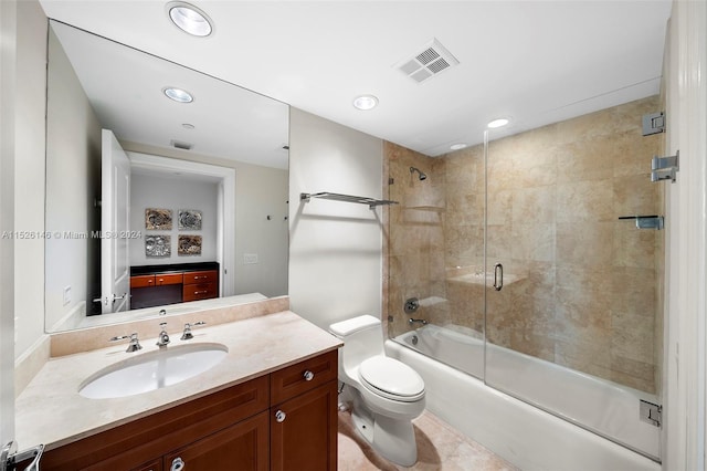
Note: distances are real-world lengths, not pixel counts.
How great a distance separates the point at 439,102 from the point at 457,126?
50cm

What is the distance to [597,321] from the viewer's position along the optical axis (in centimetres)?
190

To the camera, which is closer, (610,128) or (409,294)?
(610,128)

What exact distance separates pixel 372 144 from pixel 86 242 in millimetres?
2069

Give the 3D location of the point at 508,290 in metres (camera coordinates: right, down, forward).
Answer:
(1.40, 0.49, 2.30)

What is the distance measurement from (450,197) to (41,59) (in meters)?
2.91

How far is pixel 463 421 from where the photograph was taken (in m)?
1.86

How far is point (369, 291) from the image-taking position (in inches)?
93.3

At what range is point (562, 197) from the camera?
202cm

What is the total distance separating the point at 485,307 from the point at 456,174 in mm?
1371

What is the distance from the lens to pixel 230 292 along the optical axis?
5.37ft

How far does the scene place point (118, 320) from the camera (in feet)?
4.21

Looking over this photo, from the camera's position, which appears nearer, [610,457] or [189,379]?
[189,379]

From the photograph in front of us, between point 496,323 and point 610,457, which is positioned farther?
point 496,323

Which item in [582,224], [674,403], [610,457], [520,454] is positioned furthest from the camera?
[582,224]

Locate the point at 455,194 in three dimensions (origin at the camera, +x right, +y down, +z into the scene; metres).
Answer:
(1.09, -0.44, 2.71)

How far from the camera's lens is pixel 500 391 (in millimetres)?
1743

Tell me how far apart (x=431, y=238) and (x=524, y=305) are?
1023 mm

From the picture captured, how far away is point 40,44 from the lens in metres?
1.04

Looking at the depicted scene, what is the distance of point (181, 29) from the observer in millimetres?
1160

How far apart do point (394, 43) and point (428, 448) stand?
243 cm

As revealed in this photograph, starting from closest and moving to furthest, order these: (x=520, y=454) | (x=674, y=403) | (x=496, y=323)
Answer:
(x=674, y=403) < (x=520, y=454) < (x=496, y=323)

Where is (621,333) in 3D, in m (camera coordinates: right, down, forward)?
(1.89, 0.69, 1.80)
